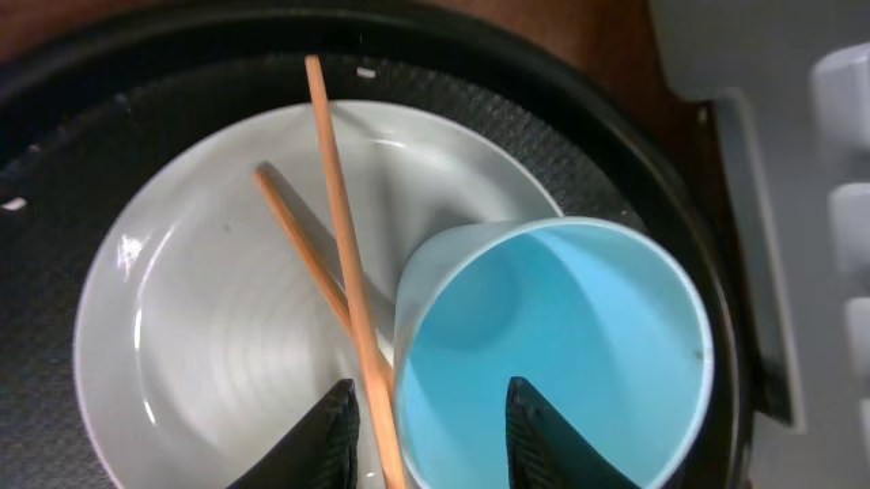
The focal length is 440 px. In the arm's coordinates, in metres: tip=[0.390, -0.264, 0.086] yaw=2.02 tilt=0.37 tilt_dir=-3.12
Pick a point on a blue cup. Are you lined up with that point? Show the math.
Blue cup: pixel (551, 300)
Where the gripper would land: (401, 307)
Gap right in the picture ≈ 0.052 m
Gap up in the picture ≈ 0.006 m
Picture right, in the arm's axes = (cos(yaw), sin(yaw)) = (cos(2.02), sin(2.02)) = (-0.434, 0.901)
Picture up, in the arm's axes = (-sin(yaw), cos(yaw)) = (-0.901, -0.434)
Move = gap right * picture right + gap up * picture up = 0.052 * (-0.434, 0.901) + 0.006 * (-0.901, -0.434) = (-0.028, 0.044) m
New position = tip + move = (0.390, -0.264) + (-0.028, 0.044) = (0.362, -0.220) m
Length of the move = sqrt((-0.028)^2 + 0.044^2) = 0.052 m
Lined up (within 0.02 m)? 0.052 >= 0.02, so no
